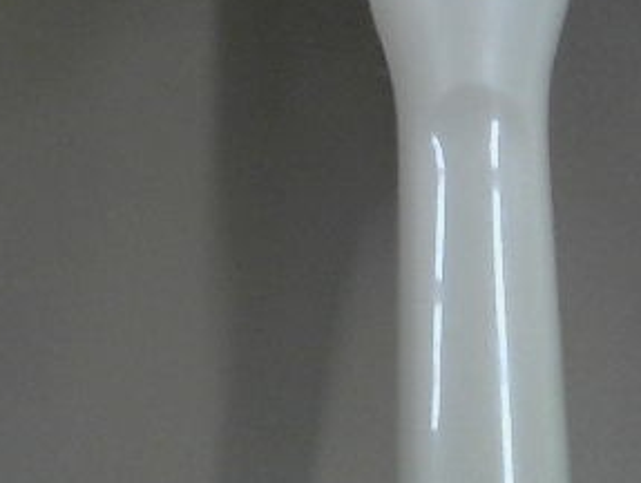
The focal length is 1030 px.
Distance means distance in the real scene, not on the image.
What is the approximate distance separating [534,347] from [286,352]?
131 mm

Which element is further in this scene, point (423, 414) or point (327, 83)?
point (327, 83)

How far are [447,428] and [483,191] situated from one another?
0.113ft

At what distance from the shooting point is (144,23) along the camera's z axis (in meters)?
0.264

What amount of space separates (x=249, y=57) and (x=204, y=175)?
0.032 m

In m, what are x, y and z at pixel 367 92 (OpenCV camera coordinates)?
(0.012, -0.038, 0.261)

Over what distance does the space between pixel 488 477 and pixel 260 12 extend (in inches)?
6.05

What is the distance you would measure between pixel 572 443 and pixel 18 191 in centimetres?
15.8

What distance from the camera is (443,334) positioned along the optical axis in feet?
0.484

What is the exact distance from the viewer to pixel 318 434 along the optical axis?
0.274 m

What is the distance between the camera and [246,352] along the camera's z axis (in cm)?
27.3

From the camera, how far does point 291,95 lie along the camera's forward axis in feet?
0.864

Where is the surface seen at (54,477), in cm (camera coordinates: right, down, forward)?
(-7.0, 6.3, 28.2)

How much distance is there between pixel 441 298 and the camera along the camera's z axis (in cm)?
14.9

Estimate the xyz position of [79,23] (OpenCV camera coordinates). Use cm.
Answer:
(-6.1, -5.5, 26.6)

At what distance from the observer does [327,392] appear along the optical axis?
27.2cm

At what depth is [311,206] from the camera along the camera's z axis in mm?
266

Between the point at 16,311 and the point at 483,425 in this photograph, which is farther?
the point at 16,311

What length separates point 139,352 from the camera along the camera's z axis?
27.5 centimetres
